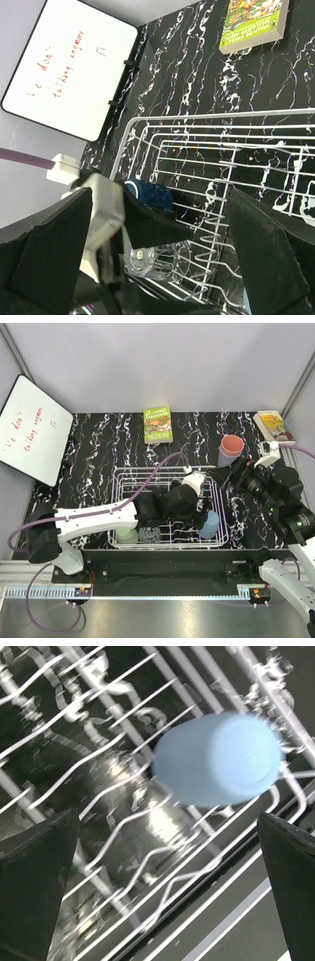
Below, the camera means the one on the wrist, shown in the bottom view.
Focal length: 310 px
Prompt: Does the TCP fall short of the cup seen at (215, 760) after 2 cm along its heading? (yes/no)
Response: yes

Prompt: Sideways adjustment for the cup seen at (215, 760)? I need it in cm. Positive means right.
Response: 2.7

